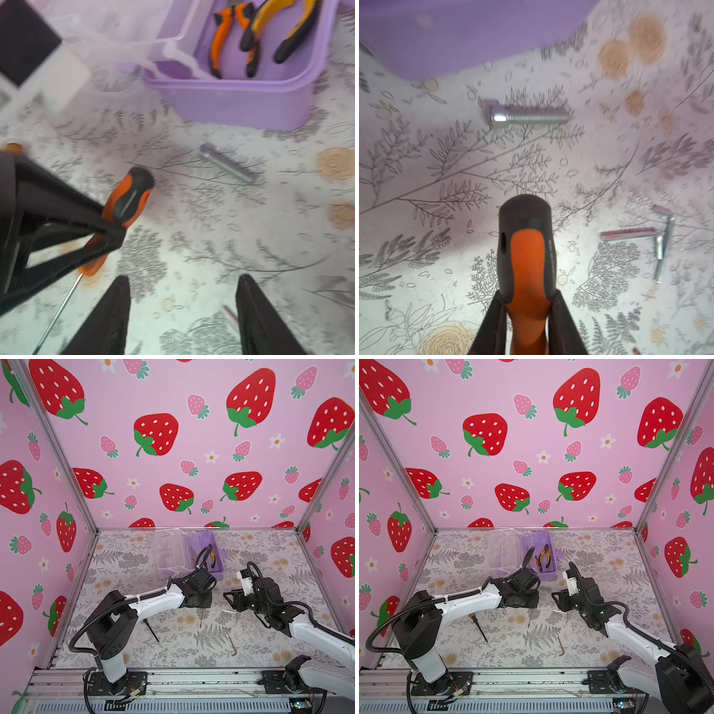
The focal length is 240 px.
| fingertip approach distance the silver bolt seen at x=226, y=164 (centimetres) | 13.8 |
| the lilac box seen at x=245, y=106 forward distance from tips along the gripper's pointing direction (centimetres) | 13.4 |
| jaw alignment to the lilac box seen at x=245, y=106 (centimetres) | 5.4 right, then 2.9 up |
| fingertip-to-silver bolt seen at x=226, y=164 lateral offset (centimetres) | 4.4 right |
